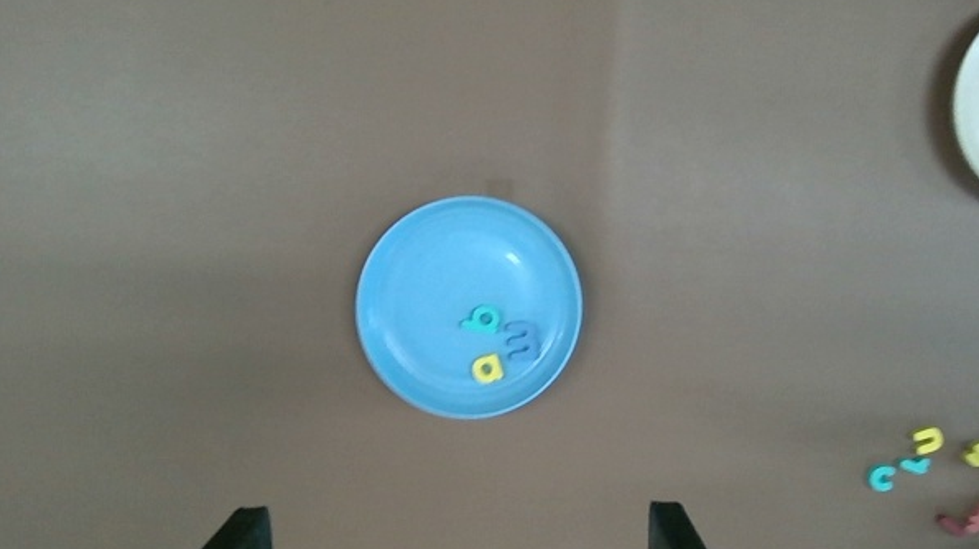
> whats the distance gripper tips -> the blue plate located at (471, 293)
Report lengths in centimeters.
Roughly 42.0 cm.
